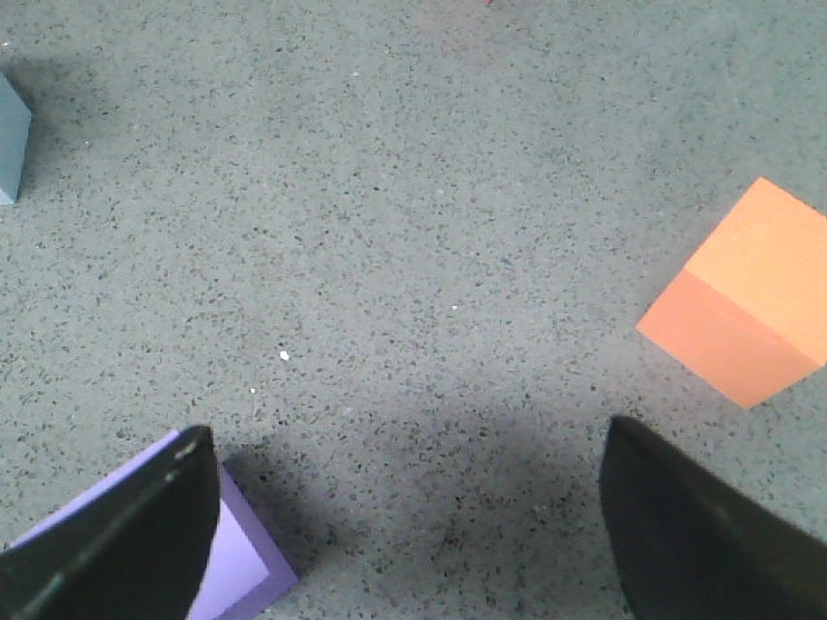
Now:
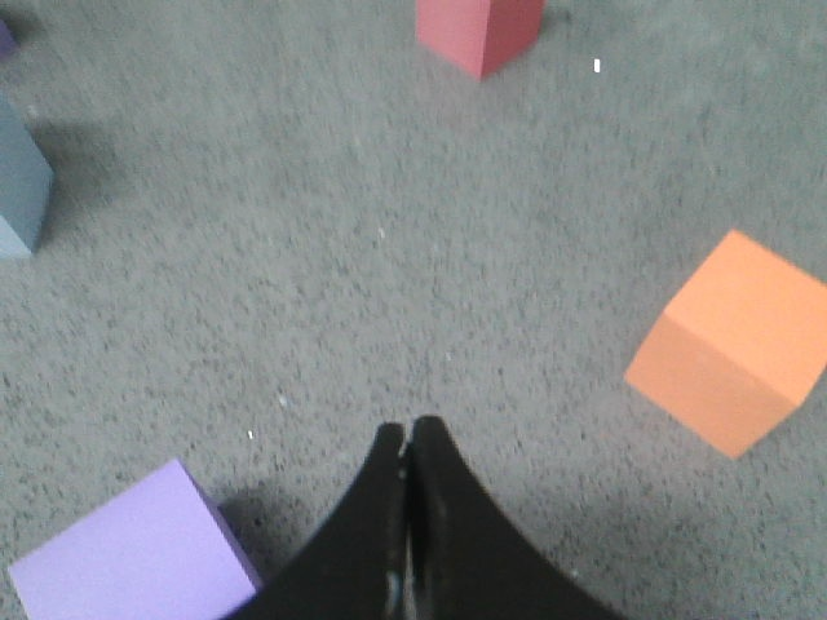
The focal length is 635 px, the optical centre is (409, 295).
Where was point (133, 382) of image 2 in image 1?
[129, 337]
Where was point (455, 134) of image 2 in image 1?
[460, 65]
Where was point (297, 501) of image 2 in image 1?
[303, 456]
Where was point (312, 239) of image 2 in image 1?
[309, 183]
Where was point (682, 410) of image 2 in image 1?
[697, 361]
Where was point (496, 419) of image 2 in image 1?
[504, 372]
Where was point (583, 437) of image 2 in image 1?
[593, 388]
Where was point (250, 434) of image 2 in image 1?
[251, 389]
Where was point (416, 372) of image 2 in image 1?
[421, 324]
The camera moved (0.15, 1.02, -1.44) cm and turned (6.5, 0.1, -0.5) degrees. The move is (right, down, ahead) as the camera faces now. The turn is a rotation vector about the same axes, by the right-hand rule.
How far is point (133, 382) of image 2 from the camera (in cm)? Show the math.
In image 1: (129, 337)
Lens distortion: small
Corrected for the turn = (129, 337) rotated by (-6.5, -0.1, 0.5) degrees = (123, 408)
Shift in y = 408 - 382 = 26 px
Pixels from centre = 408 - 295 = 113 px
Depth = (focal length * move down - pixels from centre * move ahead) / shift = (635 * 1.02 - 113 * (-1.44)) / 26 = (647.7 - (-162.72)) / 26 = 810.42 / 26 = 31.2 cm
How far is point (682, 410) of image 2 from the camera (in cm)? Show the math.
In image 1: (697, 361)
Lens distortion: small
Corrected for the turn = (697, 361) rotated by (-6.5, -0.1, 0.5) degrees = (700, 438)
Shift in y = 438 - 410 = 28 px
Pixels from centre = 438 - 295 = 143 px
Depth = (focal length * move down - pixels from centre * move ahead) / shift = (635 * 1.02 - 143 * (-1.44)) / 28 = (647.7 - (-205.92)) / 28 = 853.62 / 28 = 30.5 cm
